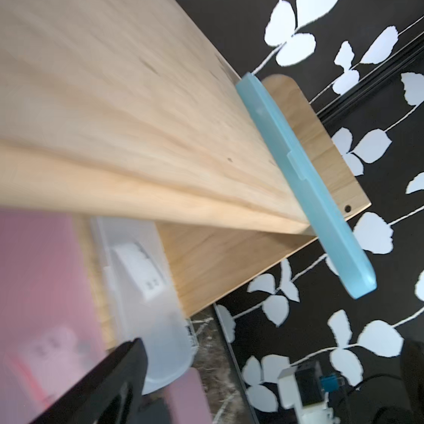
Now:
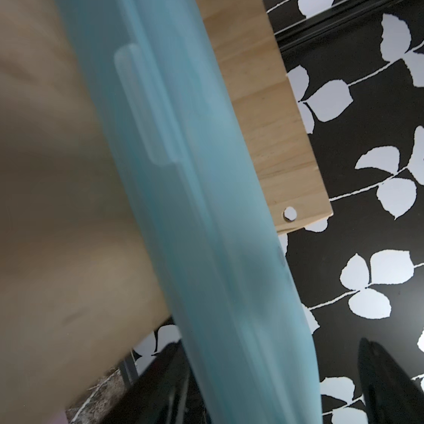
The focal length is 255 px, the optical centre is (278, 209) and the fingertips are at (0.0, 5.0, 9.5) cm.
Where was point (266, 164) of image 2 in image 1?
[330, 186]
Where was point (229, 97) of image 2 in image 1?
[309, 159]
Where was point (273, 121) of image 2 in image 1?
[331, 165]
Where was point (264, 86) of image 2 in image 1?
[323, 151]
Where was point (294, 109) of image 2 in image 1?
[340, 158]
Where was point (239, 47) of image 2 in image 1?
[309, 137]
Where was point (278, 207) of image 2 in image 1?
[340, 205]
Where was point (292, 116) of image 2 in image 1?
[340, 161]
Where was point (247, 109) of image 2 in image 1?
[317, 163]
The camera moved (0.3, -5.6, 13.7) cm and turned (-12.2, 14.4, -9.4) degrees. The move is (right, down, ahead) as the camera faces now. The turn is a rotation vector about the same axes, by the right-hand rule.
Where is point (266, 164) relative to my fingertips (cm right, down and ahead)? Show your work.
Match in image 1: (330, 186)
Lens distortion: small
With the camera's turn undone = (330, 186) rotated by (12.2, -14.4, 9.4) degrees = (274, 134)
Parallax in y = 134 - 164 = -30 px
Pixels from centre = 134 - 209 = -75 px
Depth = (focal length × move down - pixels from centre × move ahead) / parallax = (255 × (-5.6) - (-75) × 13.7) / (-30) = (-1428 - (-1027.5)) / (-30) = -400.5 / (-30) = 13.3 cm
Right of the camera = (x - centre x) × depth / focal length = (266 - 278) × 13.3 / 255 = -0.6 cm
Down from the camera = (y - centre y) × depth / focal length = (164 - 209) × 13.3 / 255 = -2.3 cm
From the fingertips = (right, down, depth) - fingertips = (-0.6, -2.3, 13.3) - (0.0, 5.0, 9.5) = (-0.6, -7.3, 3.8) cm
Between the fingers? no
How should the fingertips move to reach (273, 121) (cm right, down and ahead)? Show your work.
Match in image 1: (331, 165)
Lens distortion: small
With the camera's turn undone = (331, 165) rotated by (12.2, -14.4, 9.4) degrees = (279, 112)
Parallax in y = 112 - 121 = -9 px, too small to triangulate
Depth by eye ≈ 14.1 cm
Right of the camera ≈ -0.2 cm
Down from the camera ≈ -4.5 cm
From the fingertips = (right, down, depth) - fingertips = (-0.2, -4.5, 14.1) - (0.0, 5.0, 9.5) = (-0.2, -9.5, 4.6) cm
Between the fingers? no
